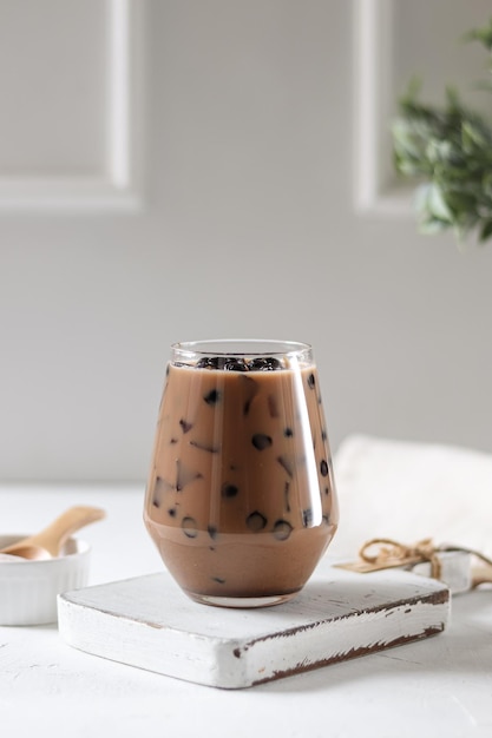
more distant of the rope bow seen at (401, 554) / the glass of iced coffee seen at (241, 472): the rope bow
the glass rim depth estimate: 76.1 centimeters
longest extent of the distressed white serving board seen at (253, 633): 16.3 centimeters
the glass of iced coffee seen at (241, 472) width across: 7.6 centimeters
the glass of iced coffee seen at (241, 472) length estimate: 11.2 centimeters
